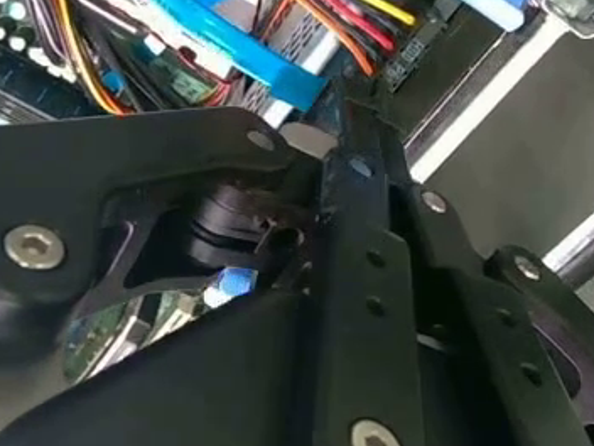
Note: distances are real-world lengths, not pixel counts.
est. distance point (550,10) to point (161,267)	10.3 centimeters.
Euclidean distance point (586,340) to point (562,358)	0.5 centimeters.
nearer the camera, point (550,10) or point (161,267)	Point (161,267).
